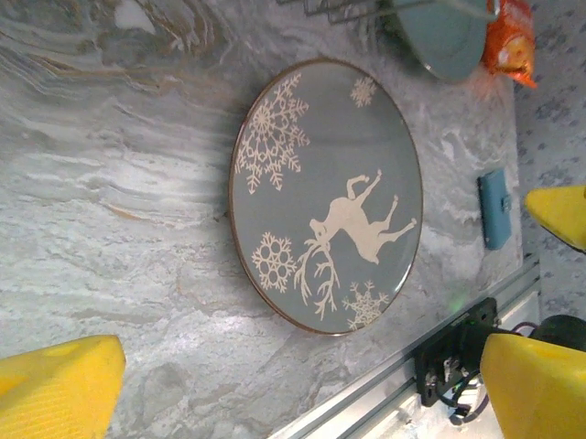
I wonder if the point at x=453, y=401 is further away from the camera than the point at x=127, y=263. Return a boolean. True
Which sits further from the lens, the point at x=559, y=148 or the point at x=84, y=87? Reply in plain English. It's the point at x=559, y=148.
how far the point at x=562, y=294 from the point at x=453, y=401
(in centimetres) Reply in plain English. It's about 35.0 cm.
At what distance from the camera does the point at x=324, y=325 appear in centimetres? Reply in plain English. 27.3 cm.
